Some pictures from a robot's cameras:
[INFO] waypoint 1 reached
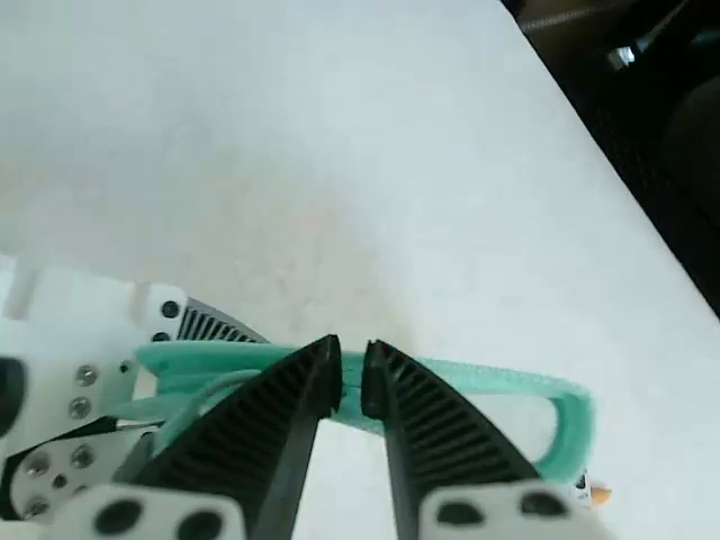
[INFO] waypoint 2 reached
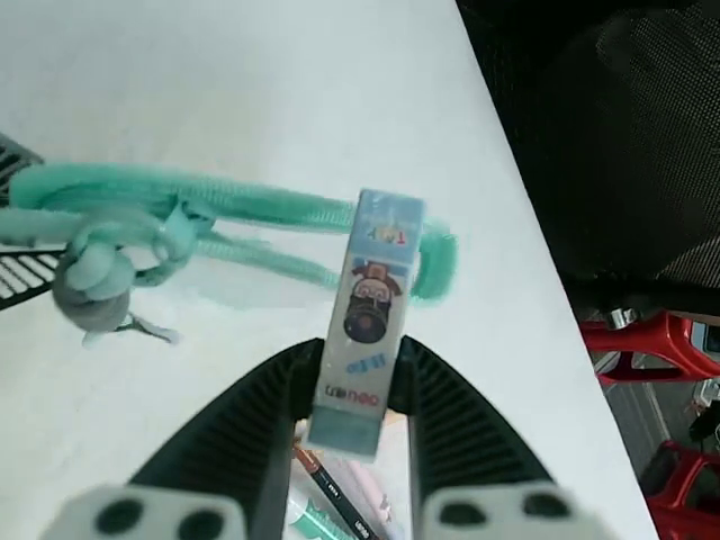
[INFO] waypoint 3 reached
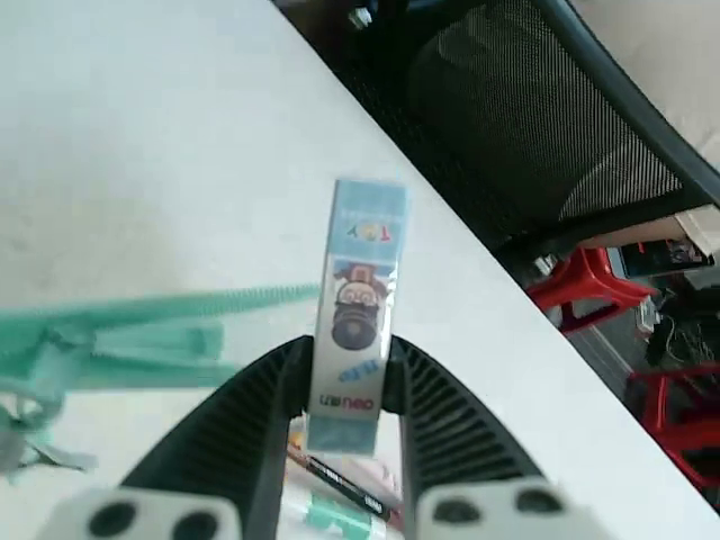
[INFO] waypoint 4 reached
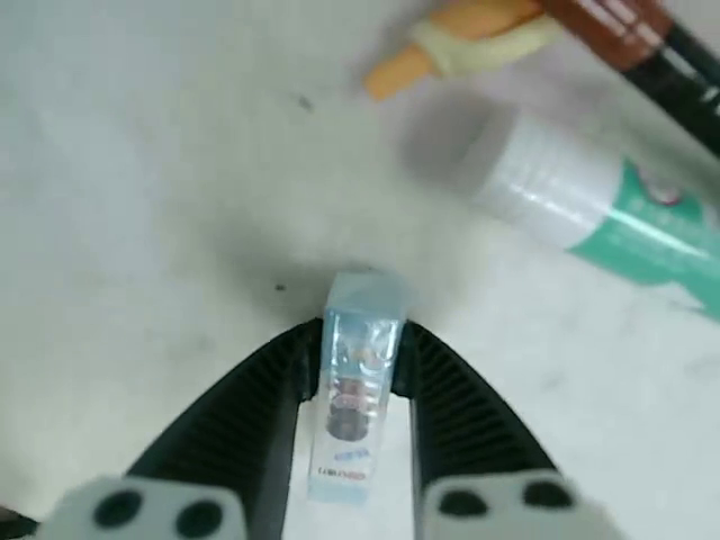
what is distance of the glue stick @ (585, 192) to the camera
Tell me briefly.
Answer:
Roughly 3.5 inches from the viewpoint.
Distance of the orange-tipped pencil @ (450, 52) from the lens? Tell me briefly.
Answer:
3.5 inches from the camera.
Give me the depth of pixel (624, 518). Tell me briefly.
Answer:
5.9 inches from the camera.
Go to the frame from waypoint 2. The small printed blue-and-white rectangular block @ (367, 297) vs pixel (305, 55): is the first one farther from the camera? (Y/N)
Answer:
N
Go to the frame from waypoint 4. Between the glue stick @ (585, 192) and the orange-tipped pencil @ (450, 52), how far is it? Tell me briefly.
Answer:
Close to 1.3 inches.
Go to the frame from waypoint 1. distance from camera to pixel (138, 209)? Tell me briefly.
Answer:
13.2 inches, roughly.
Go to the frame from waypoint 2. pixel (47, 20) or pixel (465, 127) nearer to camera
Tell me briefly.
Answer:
I'd say pixel (47, 20).
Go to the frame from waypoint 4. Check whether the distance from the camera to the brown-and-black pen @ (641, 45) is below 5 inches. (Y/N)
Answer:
Y
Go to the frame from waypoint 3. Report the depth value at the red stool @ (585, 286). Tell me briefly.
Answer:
The camera is 47.6 inches from the red stool @ (585, 286).
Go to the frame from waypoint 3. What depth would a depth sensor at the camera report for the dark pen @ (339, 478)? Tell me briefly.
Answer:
I'd estimate 13.4 inches.
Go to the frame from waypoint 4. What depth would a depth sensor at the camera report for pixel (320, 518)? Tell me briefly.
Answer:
Close to 6.0 inches.
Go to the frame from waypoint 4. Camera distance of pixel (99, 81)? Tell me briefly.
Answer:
4.0 inches from the camera.
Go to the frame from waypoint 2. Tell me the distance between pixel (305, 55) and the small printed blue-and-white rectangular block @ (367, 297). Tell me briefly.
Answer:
Around 12.9 inches.
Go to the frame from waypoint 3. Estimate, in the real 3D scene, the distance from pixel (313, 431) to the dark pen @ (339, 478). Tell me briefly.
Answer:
That's roughly 9.3 inches.
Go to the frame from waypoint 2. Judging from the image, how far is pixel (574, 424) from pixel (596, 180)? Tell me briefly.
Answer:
About 12.7 inches.
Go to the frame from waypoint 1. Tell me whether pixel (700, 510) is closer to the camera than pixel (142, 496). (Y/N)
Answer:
N
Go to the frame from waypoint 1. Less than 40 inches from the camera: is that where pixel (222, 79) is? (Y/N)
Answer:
Y
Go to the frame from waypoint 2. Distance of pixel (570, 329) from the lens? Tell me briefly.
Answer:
Somewhere near 19.8 inches.
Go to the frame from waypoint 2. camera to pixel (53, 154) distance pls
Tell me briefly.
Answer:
The camera is 11.5 inches from pixel (53, 154).
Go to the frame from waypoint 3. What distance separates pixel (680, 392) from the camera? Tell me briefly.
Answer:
72.3 inches, roughly.
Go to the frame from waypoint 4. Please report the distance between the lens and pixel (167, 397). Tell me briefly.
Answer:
It's 5.3 inches away.
